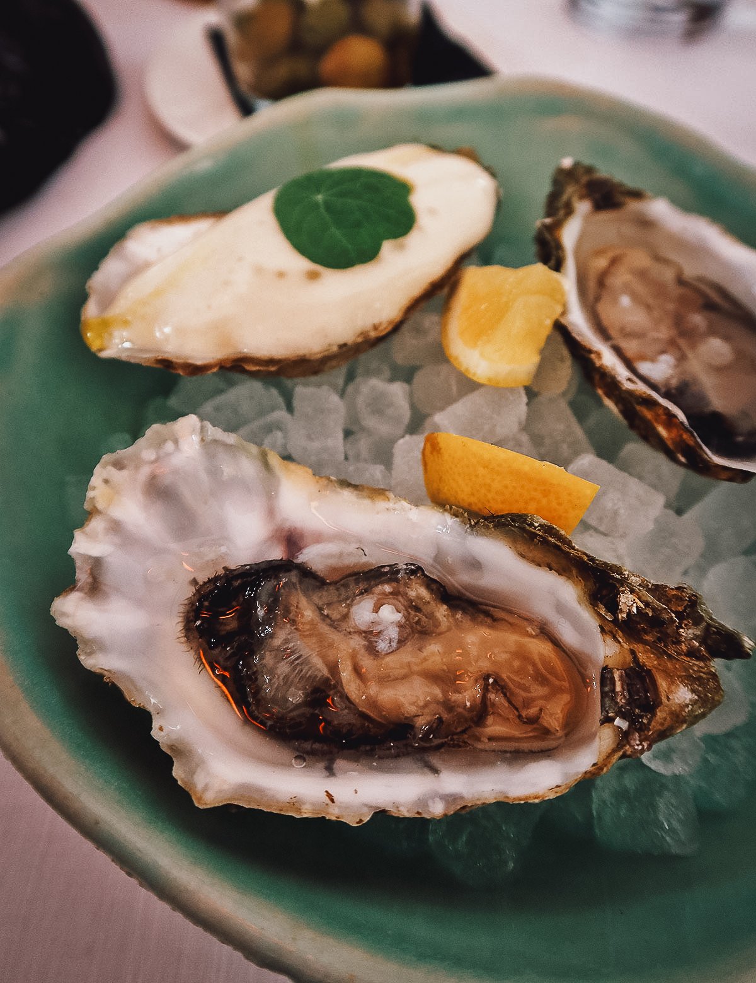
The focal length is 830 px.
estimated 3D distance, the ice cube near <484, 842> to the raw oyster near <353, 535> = 5.7 cm.
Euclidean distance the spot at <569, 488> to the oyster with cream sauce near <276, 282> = 7.4 cm.
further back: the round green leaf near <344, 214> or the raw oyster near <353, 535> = The round green leaf.
